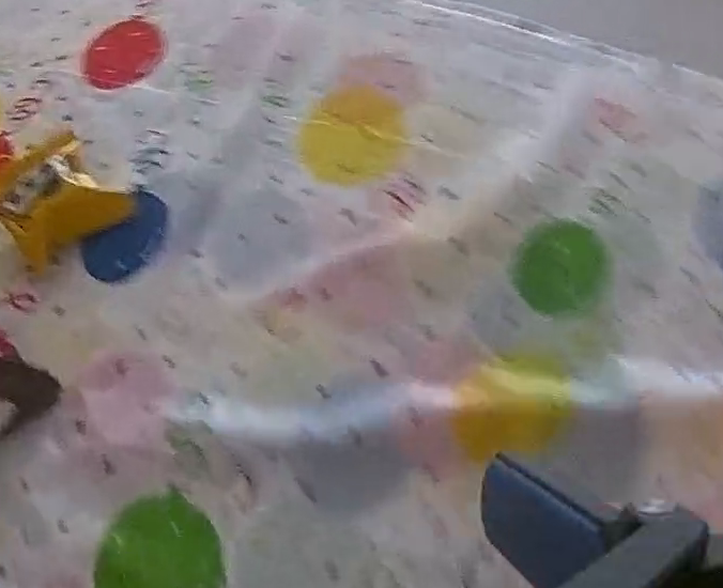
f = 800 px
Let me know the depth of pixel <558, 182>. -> about 33.0 centimeters
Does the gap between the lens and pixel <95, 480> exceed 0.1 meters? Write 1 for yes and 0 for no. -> 1
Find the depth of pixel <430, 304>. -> about 30.3 centimeters
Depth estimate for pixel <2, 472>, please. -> about 26.8 centimeters
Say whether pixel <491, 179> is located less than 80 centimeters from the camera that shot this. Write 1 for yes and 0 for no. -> 1
